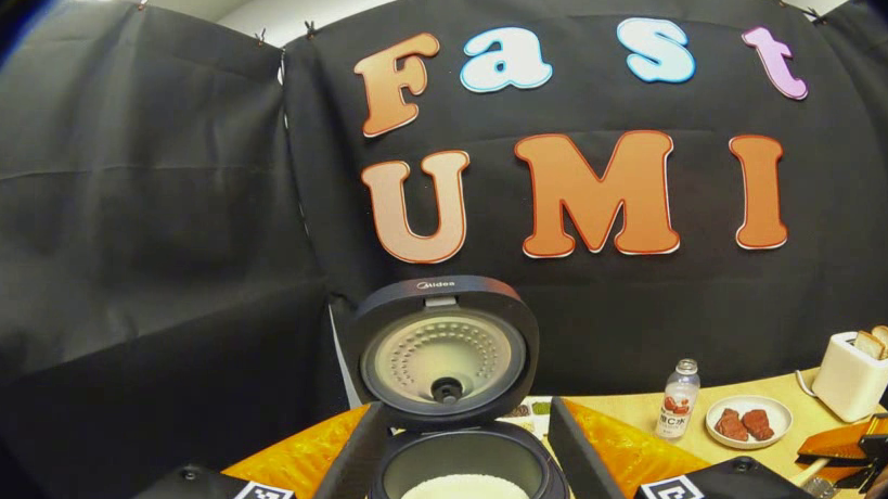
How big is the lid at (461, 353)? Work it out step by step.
Real size ≈ 23.0 cm
Edge pixels: (351, 353), (536, 353)
Size in the image = 536 - 351 = 185 px
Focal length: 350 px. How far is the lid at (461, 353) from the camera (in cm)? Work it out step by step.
Distance = focal length * real size / size in the image = 350 * 23.0 / 185 = 43.5 cm
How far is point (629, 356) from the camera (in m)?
0.746
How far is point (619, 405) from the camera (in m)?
0.663
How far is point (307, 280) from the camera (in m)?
1.028
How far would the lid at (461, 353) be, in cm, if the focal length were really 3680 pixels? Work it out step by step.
Distance = focal length * real size / size in the image = 3680 * 23.0 / 185 = 457.5 cm
